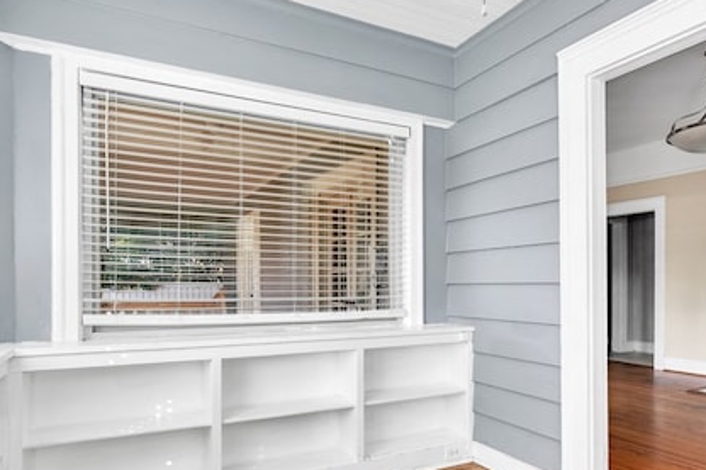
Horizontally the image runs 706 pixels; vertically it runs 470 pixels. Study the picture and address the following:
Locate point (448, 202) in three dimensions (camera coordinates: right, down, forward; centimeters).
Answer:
(66, -21, 337)

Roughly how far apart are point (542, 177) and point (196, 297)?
1.96 m

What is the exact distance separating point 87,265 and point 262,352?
0.92 metres

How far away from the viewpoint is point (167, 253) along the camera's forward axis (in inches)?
101

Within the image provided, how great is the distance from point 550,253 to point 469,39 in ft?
5.08

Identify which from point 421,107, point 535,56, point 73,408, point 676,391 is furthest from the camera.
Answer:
point 676,391

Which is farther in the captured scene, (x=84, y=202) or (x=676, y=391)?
(x=676, y=391)

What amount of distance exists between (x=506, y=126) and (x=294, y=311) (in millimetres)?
1658

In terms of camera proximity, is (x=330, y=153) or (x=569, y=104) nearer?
(x=569, y=104)

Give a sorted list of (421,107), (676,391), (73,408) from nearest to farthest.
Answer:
1. (73,408)
2. (421,107)
3. (676,391)

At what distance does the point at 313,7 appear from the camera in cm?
297

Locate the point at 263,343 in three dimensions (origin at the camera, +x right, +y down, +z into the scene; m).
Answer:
(-0.44, 0.55, 2.45)

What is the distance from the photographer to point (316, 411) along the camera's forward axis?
2.59 meters

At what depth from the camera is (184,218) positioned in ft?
8.61

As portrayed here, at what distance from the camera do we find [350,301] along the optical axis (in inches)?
121

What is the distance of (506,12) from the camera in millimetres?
2966

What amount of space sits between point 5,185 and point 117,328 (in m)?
0.79

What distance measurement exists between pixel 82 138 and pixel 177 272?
0.76 m

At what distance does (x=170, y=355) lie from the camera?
7.47 feet

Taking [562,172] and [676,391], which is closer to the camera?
[562,172]

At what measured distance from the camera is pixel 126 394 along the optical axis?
7.92 feet

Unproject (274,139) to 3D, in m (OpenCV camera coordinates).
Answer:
(-0.44, -0.53, 2.92)

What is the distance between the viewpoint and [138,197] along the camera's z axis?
2547 millimetres
